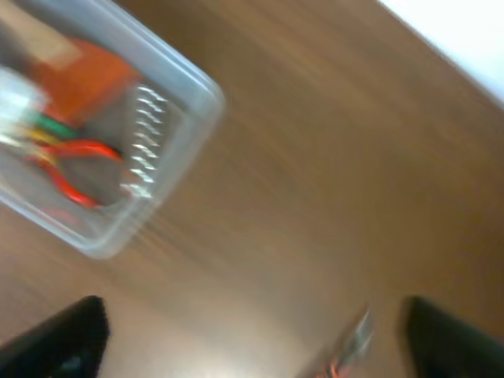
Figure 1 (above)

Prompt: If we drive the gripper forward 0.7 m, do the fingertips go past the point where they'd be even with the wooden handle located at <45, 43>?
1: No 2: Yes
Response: 2

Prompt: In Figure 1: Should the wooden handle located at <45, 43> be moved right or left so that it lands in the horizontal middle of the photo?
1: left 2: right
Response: 2

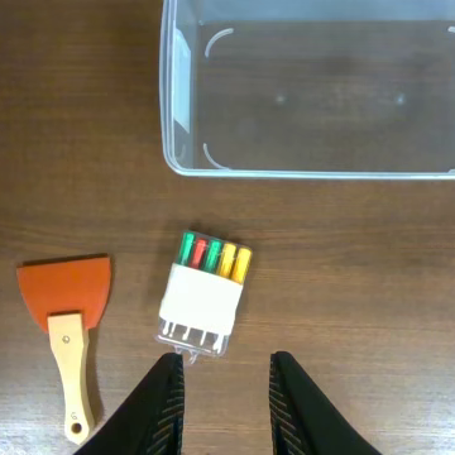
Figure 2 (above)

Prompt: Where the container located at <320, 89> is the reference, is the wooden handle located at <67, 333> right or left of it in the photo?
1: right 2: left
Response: 2

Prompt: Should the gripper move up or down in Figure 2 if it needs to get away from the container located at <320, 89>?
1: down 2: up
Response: 1

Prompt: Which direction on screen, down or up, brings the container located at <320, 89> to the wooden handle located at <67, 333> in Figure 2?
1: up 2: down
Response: 2

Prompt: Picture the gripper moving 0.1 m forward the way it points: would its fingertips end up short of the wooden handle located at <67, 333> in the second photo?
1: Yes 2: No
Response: 1

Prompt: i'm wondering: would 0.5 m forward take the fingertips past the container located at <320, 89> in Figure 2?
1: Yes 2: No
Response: 1

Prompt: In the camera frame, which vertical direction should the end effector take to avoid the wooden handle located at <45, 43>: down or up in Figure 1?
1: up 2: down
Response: 2

